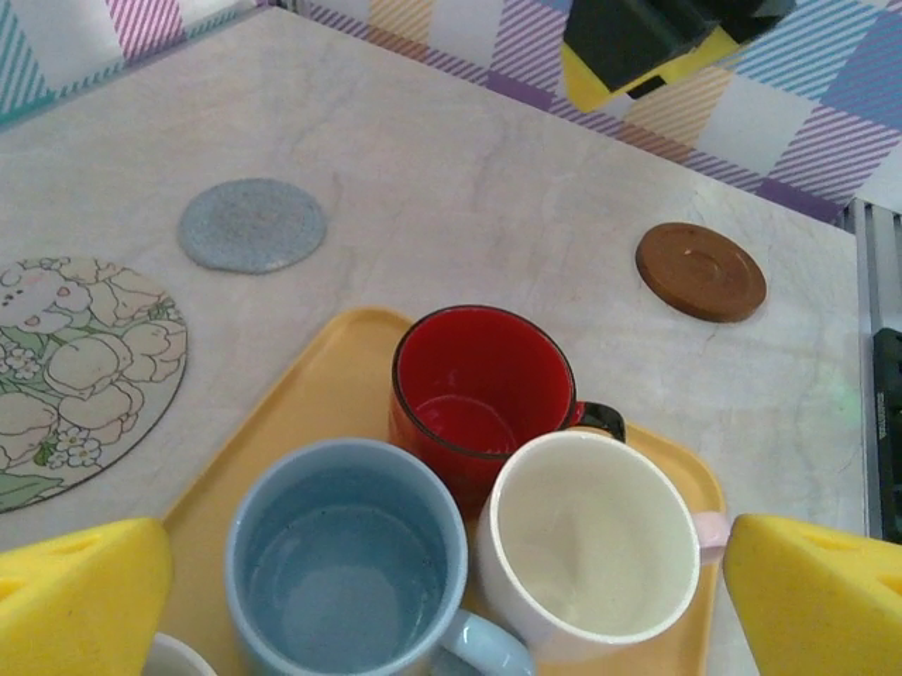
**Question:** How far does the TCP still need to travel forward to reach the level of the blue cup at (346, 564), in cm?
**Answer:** 13.1 cm

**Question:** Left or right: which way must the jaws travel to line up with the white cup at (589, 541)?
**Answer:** right

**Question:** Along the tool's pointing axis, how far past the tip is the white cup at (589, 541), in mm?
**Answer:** 132 mm

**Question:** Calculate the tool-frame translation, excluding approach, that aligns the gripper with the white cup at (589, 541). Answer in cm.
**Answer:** 7.2 cm right; 13.6 cm down

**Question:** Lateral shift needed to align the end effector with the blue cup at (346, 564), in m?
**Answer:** 0.049 m left

